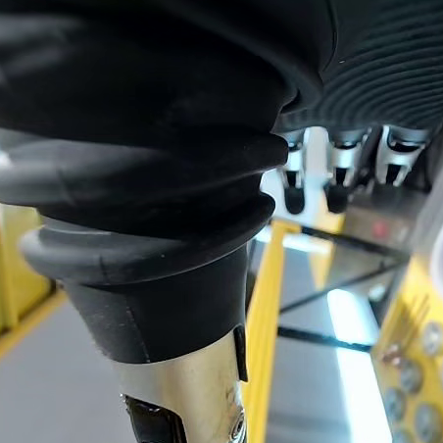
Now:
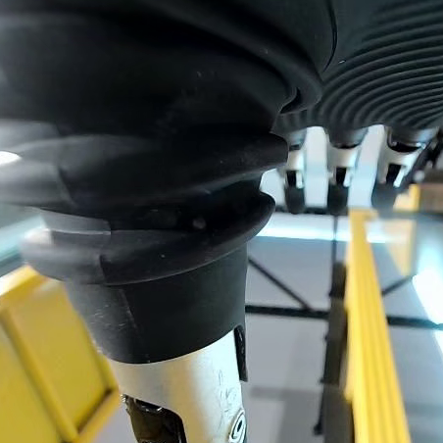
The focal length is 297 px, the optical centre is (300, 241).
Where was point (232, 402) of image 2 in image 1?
on the gripper
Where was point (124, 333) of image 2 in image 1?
on the gripper
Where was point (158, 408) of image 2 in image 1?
on the gripper
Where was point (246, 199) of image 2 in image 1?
on the gripper
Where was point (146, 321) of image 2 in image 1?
on the gripper
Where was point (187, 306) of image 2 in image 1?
on the gripper
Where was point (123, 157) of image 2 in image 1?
on the gripper
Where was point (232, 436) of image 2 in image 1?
on the gripper
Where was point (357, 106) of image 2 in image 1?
on the gripper
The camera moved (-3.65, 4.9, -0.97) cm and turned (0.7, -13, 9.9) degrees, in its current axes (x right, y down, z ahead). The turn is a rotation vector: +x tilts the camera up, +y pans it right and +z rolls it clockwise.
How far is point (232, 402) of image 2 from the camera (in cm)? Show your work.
In image 1: it moves with the camera, so can't triangulate
Depth by eye ~ 8.0 cm
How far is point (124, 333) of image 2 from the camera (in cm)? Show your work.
In image 1: it moves with the camera, so can't triangulate
Depth by eye ~ 6.0 cm
